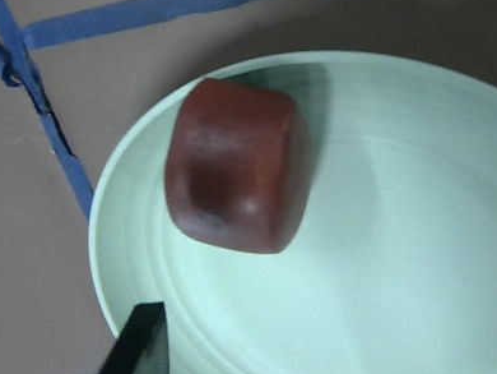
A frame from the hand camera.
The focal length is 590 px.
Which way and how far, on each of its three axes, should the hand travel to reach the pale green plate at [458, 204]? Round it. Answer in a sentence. Go 4 centimetres to the right, 2 centimetres up and 4 centimetres forward.
